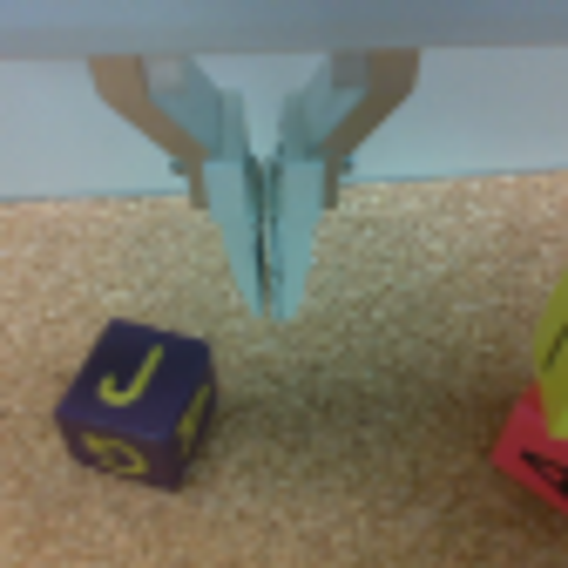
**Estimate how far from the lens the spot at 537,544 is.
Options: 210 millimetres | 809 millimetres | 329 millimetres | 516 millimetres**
210 millimetres

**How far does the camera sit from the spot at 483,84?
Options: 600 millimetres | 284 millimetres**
284 millimetres

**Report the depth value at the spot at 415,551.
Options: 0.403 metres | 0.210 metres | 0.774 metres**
0.210 metres

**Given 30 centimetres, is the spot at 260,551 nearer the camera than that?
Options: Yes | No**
Yes

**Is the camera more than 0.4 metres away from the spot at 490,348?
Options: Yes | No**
No

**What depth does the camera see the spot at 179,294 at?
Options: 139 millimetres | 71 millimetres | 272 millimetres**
272 millimetres

